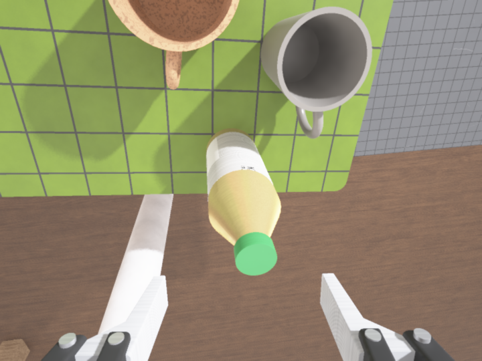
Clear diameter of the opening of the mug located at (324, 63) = 0.07 m
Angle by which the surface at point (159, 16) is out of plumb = 90 deg
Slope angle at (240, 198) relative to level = 64 deg
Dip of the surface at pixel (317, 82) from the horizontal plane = 87 deg
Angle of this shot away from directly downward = 29 deg
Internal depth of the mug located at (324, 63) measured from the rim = 0.10 m
